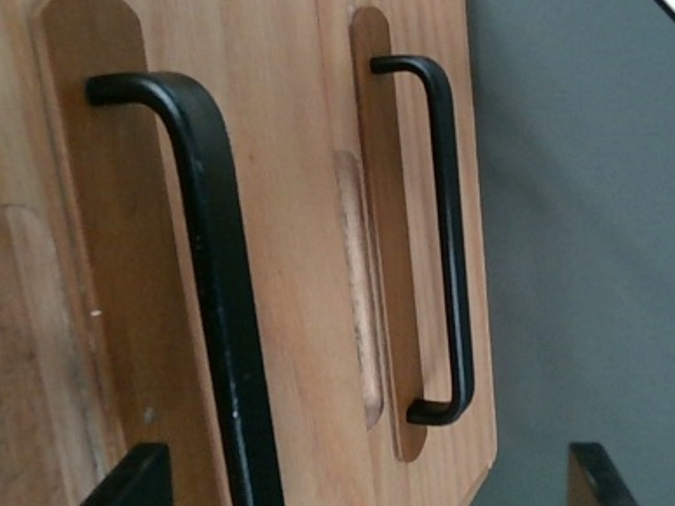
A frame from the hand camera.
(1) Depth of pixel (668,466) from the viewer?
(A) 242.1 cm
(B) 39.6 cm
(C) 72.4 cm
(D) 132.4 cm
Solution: (B) 39.6 cm
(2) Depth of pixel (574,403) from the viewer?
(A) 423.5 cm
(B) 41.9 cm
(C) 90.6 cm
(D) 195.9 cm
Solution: (B) 41.9 cm
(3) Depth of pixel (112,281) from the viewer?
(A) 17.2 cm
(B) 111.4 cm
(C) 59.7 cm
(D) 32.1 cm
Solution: (A) 17.2 cm
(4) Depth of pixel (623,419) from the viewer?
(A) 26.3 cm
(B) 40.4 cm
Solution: (B) 40.4 cm
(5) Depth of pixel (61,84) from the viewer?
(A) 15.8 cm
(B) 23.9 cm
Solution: (A) 15.8 cm
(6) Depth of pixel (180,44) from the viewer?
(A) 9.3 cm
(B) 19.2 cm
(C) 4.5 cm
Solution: (B) 19.2 cm
